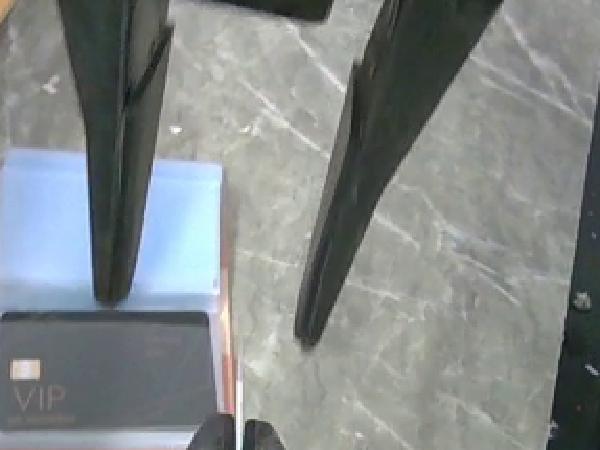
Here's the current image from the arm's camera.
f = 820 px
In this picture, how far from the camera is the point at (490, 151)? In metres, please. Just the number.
0.456
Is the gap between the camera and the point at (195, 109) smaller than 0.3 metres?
no
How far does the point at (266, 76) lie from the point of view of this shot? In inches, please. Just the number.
17.9
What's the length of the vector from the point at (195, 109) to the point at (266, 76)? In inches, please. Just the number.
1.9
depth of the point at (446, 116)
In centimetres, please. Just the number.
46.6
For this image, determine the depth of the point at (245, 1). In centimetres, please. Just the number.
20.1
